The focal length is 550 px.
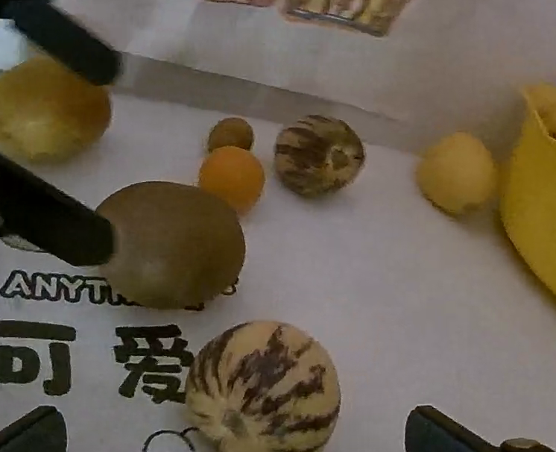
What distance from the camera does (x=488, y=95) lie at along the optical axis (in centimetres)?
41.9

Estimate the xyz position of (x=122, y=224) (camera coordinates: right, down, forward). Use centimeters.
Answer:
(-5.9, -0.1, 20.6)

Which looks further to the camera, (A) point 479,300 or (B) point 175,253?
(A) point 479,300

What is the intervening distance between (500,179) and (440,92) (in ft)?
0.31

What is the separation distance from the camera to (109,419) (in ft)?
0.60

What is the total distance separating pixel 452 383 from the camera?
26.4cm

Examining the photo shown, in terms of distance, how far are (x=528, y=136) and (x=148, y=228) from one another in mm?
276

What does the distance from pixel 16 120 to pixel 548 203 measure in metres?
0.32

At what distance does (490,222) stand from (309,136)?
181 millimetres

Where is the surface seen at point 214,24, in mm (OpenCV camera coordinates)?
(-37, -124, 327)

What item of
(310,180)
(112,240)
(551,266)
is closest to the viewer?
(112,240)

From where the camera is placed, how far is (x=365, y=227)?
0.34 meters

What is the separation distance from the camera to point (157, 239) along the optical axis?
0.667 ft

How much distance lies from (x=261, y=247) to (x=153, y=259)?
0.310 ft

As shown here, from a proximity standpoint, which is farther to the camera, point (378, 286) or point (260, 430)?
point (378, 286)

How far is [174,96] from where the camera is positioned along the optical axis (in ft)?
1.19

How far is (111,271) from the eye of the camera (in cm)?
20.7

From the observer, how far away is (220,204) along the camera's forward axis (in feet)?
0.74

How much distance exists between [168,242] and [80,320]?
5.0cm

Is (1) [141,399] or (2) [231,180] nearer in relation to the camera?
(1) [141,399]

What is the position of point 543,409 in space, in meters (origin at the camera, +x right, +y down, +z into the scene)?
(0.150, 0.098, 0.274)

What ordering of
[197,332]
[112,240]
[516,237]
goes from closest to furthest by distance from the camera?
[112,240] < [197,332] < [516,237]

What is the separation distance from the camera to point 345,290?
0.29 m
